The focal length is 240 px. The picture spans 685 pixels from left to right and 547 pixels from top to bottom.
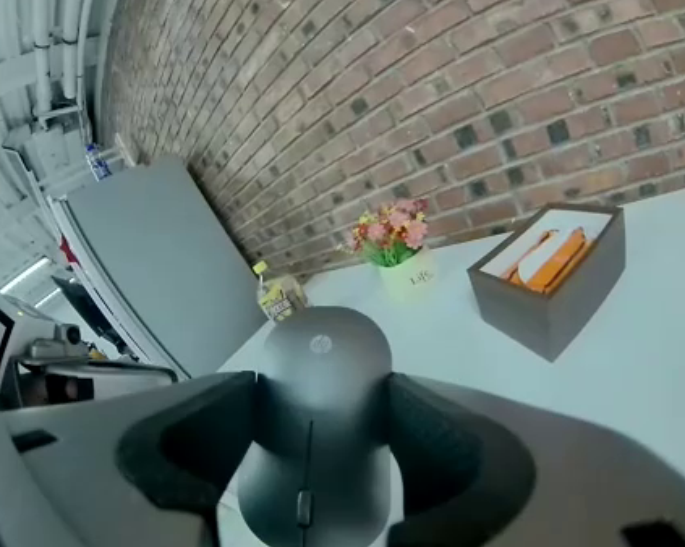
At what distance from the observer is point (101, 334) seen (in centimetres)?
167.6

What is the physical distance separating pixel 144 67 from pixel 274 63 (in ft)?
3.03

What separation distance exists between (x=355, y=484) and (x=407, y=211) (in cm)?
42.4

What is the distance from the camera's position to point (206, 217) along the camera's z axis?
981mm

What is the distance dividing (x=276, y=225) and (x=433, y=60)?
2.473 ft

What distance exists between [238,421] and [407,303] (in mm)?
454

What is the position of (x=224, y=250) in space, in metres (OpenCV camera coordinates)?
(-0.535, -0.103, 1.027)

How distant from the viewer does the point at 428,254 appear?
19.42 inches

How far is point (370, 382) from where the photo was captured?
9.6 cm

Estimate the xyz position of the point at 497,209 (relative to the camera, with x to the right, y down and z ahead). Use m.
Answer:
(0.365, -0.144, 0.512)

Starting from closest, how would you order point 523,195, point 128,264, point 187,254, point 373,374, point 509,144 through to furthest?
point 373,374 < point 509,144 < point 523,195 < point 128,264 < point 187,254

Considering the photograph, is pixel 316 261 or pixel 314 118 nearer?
pixel 314 118

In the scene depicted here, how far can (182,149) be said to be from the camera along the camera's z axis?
96.7 centimetres

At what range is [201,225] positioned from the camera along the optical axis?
0.96m

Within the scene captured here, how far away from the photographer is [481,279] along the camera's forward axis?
0.30 meters

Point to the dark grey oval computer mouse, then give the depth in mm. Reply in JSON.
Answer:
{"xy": [311, 415], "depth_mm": 87}

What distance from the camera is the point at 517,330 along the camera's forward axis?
0.907 ft

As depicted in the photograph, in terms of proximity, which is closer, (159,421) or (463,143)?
(159,421)
